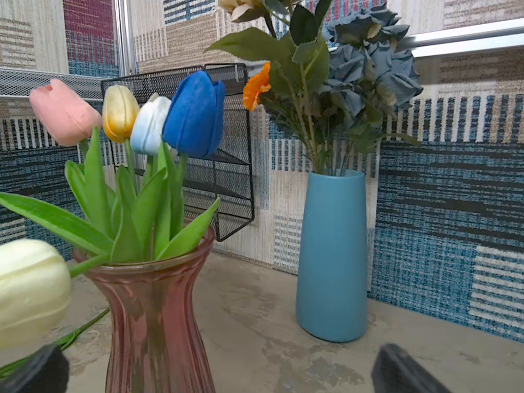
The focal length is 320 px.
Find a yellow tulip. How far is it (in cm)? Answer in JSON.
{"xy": [121, 106], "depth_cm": 26.3}
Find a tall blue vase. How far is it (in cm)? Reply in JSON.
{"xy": [331, 303], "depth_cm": 43.1}
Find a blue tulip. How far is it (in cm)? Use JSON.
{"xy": [194, 124], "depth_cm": 18.0}
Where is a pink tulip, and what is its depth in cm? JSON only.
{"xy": [67, 110], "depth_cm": 22.1}
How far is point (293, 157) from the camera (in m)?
0.65
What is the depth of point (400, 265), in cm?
55.4
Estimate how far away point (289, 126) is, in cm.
48.0
